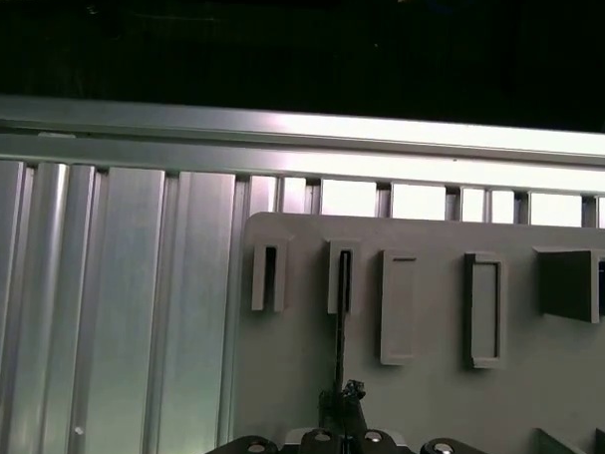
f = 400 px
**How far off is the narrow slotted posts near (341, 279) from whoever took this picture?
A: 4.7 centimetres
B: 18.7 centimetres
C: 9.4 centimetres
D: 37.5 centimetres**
B

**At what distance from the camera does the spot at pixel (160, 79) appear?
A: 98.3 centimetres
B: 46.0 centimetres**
A

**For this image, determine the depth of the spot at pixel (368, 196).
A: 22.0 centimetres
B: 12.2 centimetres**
A

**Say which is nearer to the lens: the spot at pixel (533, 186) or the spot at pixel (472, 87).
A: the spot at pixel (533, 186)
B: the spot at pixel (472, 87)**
A

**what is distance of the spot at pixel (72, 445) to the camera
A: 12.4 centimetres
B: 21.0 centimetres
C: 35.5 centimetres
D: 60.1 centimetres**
B

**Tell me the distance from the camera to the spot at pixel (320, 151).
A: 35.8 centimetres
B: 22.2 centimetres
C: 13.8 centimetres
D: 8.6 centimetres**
B

